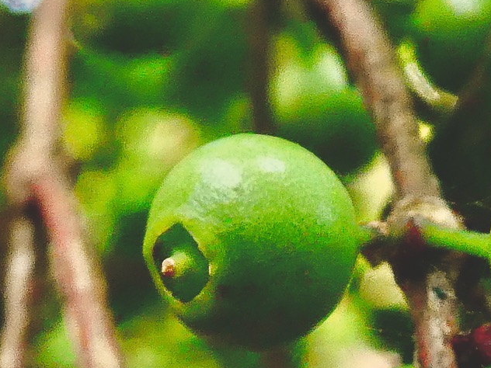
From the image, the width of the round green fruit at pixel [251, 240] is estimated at 1 centimeter.
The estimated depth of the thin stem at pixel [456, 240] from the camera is 7 centimeters.
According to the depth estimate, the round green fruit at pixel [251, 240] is 7 centimeters from the camera.
